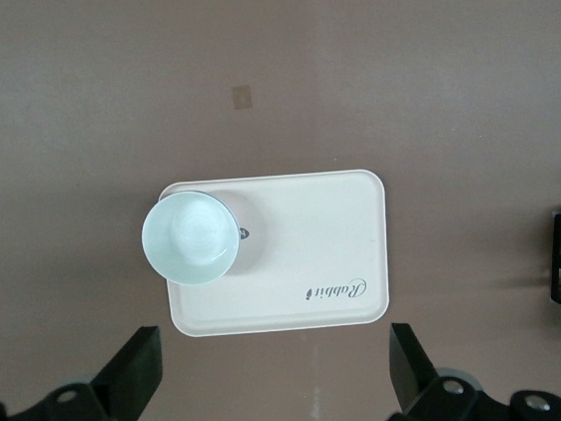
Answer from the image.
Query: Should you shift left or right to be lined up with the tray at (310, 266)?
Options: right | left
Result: right
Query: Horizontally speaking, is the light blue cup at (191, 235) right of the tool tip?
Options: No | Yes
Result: No
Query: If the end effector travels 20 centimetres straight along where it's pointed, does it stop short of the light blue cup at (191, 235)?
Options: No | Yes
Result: Yes
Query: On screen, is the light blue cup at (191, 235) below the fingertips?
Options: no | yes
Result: no
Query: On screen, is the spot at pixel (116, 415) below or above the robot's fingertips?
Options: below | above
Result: below
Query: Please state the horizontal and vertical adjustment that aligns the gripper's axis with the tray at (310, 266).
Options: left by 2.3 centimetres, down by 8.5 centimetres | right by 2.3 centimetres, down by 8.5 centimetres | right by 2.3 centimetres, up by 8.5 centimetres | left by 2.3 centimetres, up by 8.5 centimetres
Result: right by 2.3 centimetres, down by 8.5 centimetres
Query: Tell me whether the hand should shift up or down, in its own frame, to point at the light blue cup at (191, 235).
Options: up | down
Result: down
